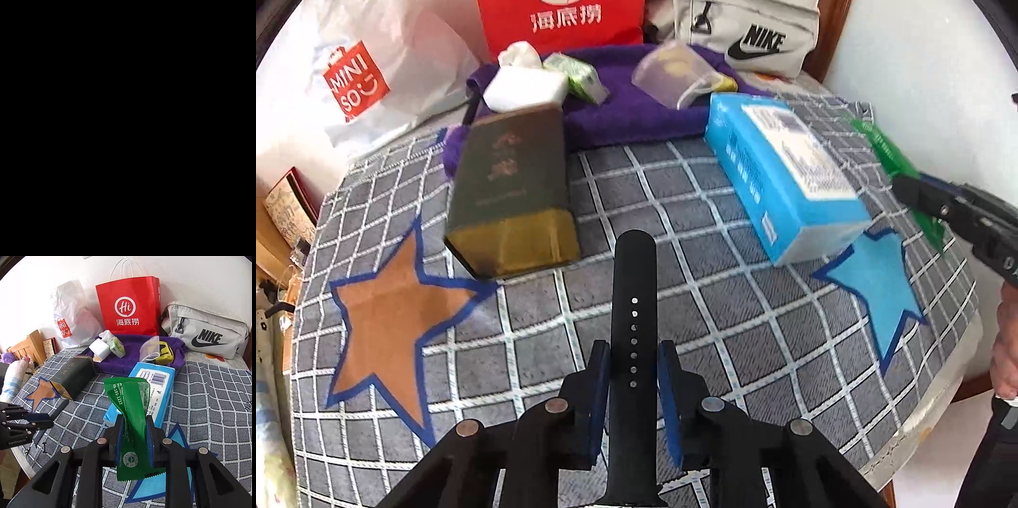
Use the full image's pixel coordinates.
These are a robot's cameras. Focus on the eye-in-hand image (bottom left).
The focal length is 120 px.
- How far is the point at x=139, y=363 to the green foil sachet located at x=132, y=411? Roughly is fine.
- Roughly 7 in
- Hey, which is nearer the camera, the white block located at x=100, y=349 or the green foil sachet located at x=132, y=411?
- The green foil sachet
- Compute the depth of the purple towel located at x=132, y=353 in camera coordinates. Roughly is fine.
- Roughly 16 in
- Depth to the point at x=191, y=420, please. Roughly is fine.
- Roughly 8 in
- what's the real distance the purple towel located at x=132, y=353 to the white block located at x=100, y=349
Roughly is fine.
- Roughly 4 in
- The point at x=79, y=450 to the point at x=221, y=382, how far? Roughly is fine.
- Roughly 14 in
